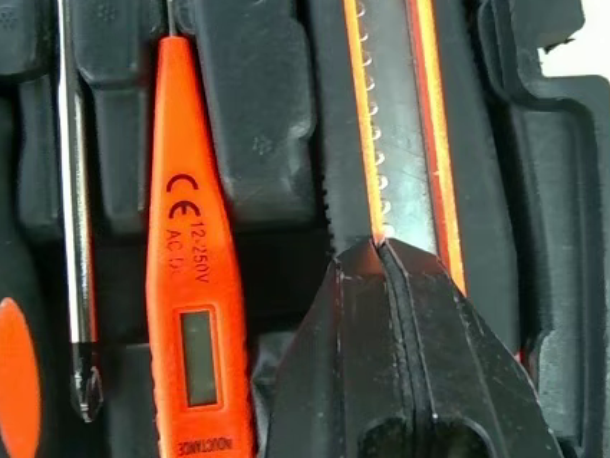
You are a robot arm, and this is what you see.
slim orange-red tester visible?
yes
Give the pixel coordinates of the black-and-orange utility knife. Don't guess: give not visible if it isn't shown.
383,72
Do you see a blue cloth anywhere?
no
